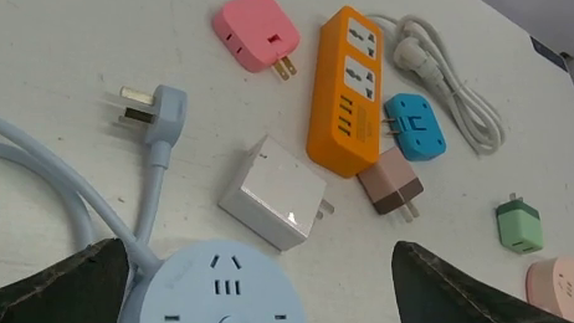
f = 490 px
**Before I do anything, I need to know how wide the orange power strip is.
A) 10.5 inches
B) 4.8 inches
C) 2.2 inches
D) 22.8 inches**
C

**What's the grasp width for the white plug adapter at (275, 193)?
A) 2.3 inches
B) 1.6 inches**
A

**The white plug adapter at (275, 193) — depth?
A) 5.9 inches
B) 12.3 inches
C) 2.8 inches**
B

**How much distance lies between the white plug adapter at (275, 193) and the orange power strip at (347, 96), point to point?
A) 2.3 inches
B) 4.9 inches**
B

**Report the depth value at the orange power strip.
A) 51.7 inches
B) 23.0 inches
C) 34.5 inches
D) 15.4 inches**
D

